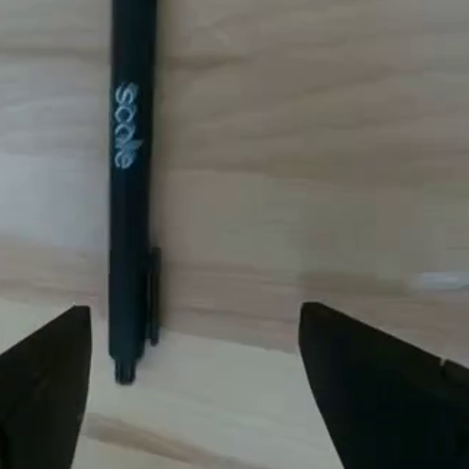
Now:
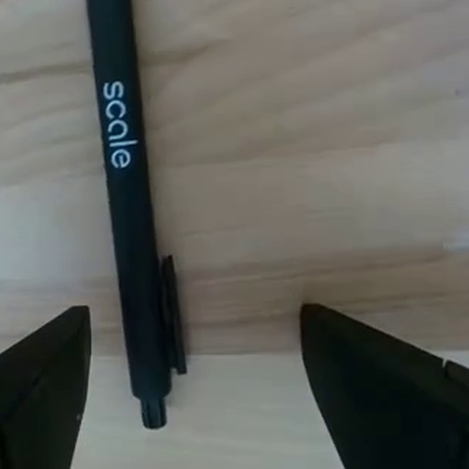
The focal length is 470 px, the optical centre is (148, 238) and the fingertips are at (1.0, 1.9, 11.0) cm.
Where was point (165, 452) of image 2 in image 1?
[134, 404]
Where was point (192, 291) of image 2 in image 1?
[173, 280]
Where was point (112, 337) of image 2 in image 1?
[95, 301]
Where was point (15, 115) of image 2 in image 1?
[34, 90]
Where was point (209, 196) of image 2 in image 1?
[202, 200]
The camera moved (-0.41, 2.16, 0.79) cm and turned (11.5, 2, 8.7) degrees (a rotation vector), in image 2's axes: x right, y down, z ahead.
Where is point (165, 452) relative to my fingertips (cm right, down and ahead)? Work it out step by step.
Same point in image 1: (134, 404)
Lens distortion: small
Corrected for the turn = (134, 404) rotated by (-11.5, -2, -8.7) degrees = (151, 521)
Shift in y = 521 − 452 = 69 px
Pixels from centre = 521 − 238 = 283 px
Depth = (focal length × move down − pixels from centre × move ahead) / shift = (470 × 2.16 − 283 × 0.79) / 69 = (1015.2 − 223.57) / 69 = 791.63 / 69 = 11.5 cm
Right of the camera = (x − centre x) × depth / focal length = (165 − 148) × 11.5 / 470 = 0.4 cm
Down from the camera = (y − centre y) × depth / focal length = (452 − 238) × 11.5 / 470 = 5.2 cm
From the fingertips = (right, down, depth) − fingertips = (0.4, 5.2, 11.5) − (1.0, 1.9, 11.0) = (-0.6, 3.3, 0.5) cm
Between the fingers? no
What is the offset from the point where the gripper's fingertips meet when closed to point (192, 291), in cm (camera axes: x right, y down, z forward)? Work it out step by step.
Same point in image 1: (173, 280)
Lens distortion: small
Corrected for the turn = (173, 280) rotated by (-11.5, -2, -8.7) degrees = (171, 374)
Shift in y = 374 − 291 = 83 px
Pixels from centre = 374 − 238 = 136 px
Depth = (focal length × move down − pixels from centre × move ahead) / shift = (470 × 2.16 − 136 × 0.79) / 83 = (1015.2 − 107.44) / 83 = 907.76 / 83 = 10.9 cm
Right of the camera = (x − centre x) × depth / focal length = (192 − 148) × 10.9 / 470 = 1.0 cm
Down from the camera = (y − centre y) × depth / focal length = (291 − 238) × 10.9 / 470 = 1.2 cm
From the fingertips = (right, down, depth) − fingertips = (1.0, 1.2, 10.9) − (1.0, 1.9, 11.0) = (0.0, -0.7, -0.1) cm
Between the fingers? yes
